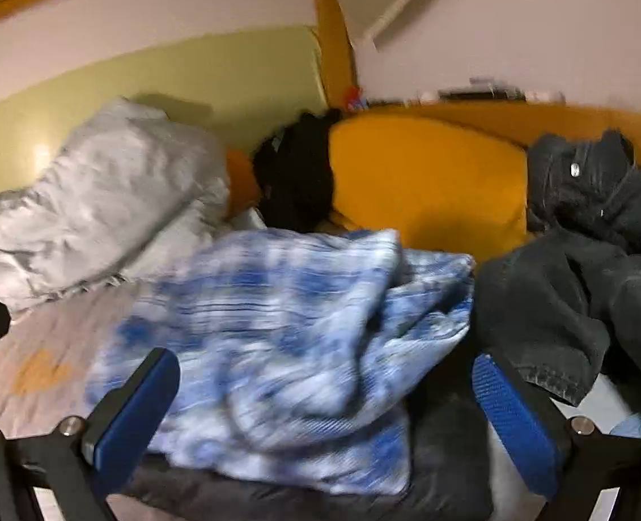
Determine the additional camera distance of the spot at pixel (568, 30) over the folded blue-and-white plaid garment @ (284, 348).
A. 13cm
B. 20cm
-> B
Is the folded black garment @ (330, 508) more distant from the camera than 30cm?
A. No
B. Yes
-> A
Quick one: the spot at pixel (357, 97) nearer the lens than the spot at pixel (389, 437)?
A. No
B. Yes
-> A
